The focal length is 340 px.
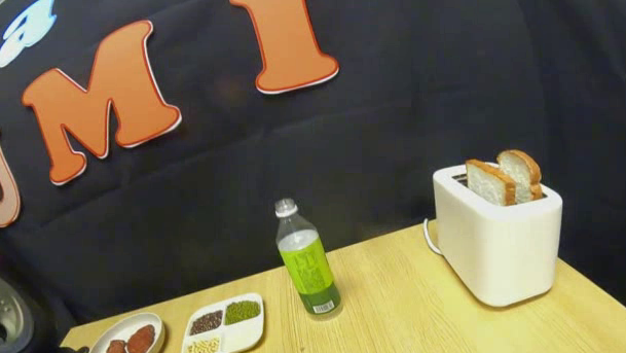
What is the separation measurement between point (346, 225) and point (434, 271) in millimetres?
253

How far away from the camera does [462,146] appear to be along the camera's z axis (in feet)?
2.26

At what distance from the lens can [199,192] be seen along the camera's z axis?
0.66 m

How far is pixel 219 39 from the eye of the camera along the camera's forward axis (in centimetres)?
58.8

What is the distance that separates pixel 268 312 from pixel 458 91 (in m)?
0.64

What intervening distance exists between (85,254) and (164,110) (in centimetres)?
44.5

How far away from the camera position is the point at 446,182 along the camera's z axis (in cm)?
45.5

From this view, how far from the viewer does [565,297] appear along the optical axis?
33.0 centimetres

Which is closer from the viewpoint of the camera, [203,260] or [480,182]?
[480,182]

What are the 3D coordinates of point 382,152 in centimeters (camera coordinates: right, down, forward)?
(14.4, -5.9, 67.8)

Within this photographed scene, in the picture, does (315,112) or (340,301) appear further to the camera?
(315,112)

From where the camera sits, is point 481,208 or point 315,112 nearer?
point 481,208

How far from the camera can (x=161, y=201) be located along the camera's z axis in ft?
2.15

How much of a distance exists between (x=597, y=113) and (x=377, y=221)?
62.1cm

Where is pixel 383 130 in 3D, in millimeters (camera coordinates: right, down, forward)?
(143, -113, 667)

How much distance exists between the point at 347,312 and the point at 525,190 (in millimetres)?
332

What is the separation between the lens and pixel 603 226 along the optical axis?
0.58 m

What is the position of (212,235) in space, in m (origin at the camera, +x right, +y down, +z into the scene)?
(-0.223, 0.136, 0.685)

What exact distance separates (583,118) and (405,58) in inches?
17.57

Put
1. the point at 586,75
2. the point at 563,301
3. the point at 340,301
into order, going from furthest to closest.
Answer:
the point at 586,75
the point at 340,301
the point at 563,301

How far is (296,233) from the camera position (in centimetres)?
43.9

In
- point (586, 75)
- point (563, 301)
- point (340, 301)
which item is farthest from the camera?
point (586, 75)

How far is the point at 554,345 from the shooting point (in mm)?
263
